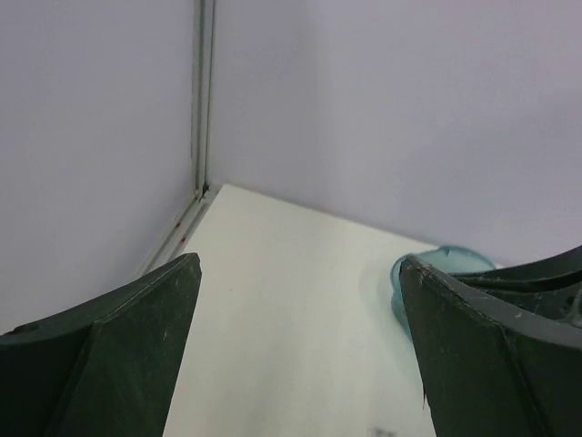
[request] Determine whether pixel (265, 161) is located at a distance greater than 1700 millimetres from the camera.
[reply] No.
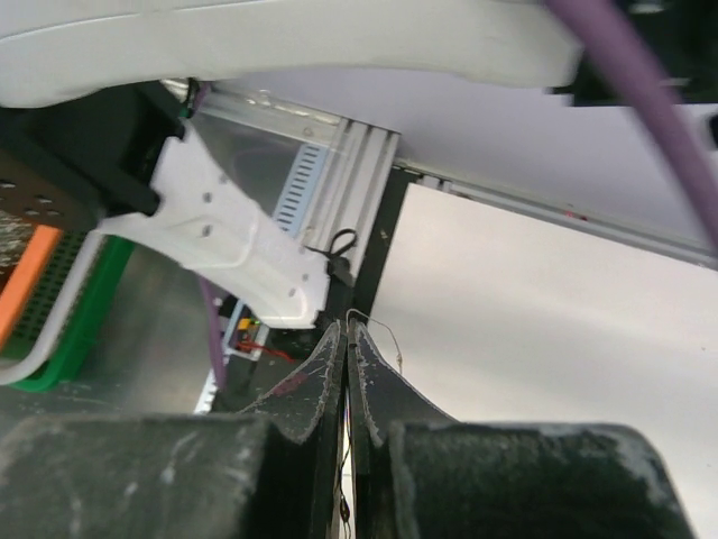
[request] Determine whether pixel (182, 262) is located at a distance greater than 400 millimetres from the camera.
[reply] No.
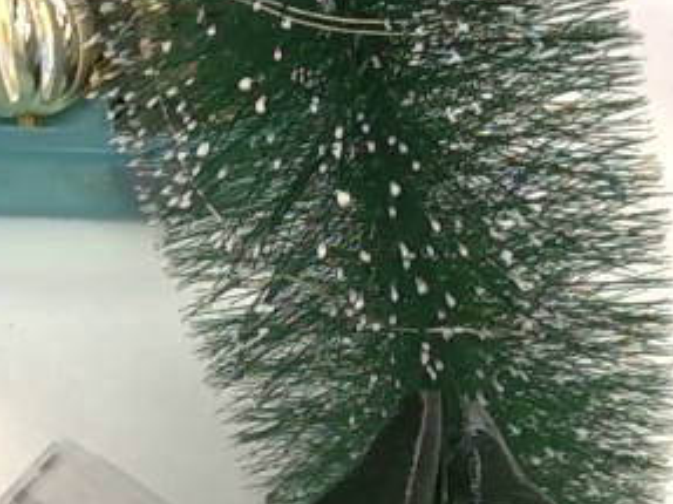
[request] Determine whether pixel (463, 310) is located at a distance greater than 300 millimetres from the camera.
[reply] No.
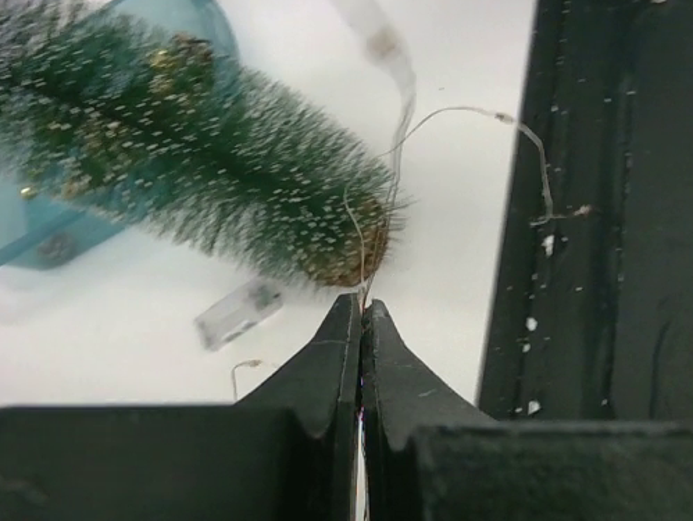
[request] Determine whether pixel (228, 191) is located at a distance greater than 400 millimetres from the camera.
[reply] No.
